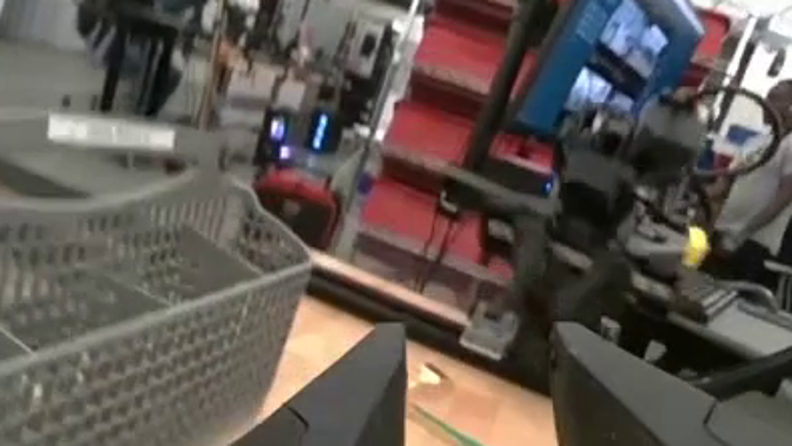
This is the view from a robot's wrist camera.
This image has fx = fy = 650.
Which way must you shift to be aligned with the caddy at pixel (7, 340): left or right? Tell me briefly.
I'd say left.
how far do I still have to push forward to be even with the caddy at pixel (7, 340)
Tell me briefly.
Estimated 14.6 cm.
